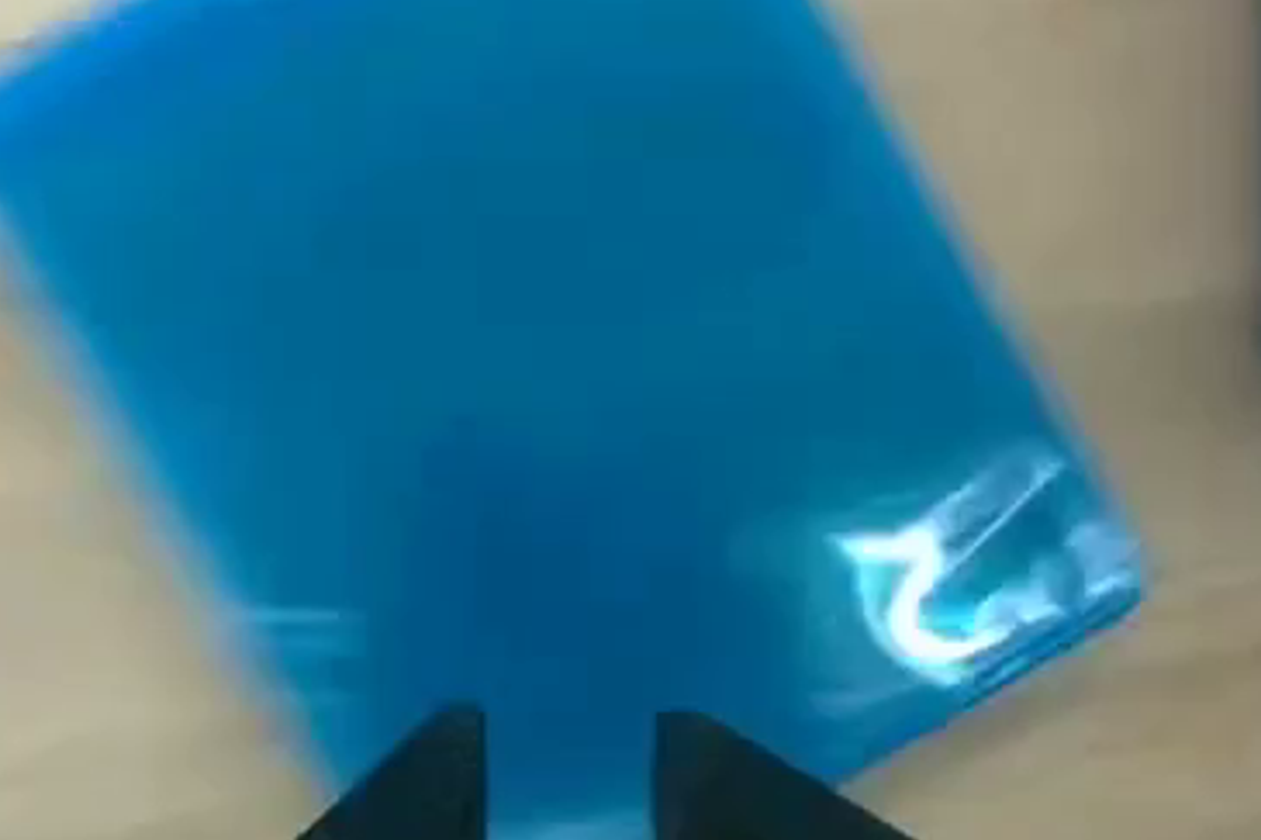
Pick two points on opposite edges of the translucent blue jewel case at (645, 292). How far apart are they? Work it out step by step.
True span: about 14.3 cm
Edges: (192, 562), (900, 142)
Apparent span = sqrt((900 - 192)^2 + (562 - 142)^2) = 823 px
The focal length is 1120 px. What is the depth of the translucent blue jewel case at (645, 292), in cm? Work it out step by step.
Distance from the camera = focal length * true span / apparent span = 1120 * 14.3 / 823 = 19.5 cm
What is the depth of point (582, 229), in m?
0.19
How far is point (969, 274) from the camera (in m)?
0.19
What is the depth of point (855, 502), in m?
0.20
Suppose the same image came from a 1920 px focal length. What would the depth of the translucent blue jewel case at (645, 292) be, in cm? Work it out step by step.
Distance from the camera = focal length * true span / apparent span = 1920 * 14.3 / 823 = 33.4 cm
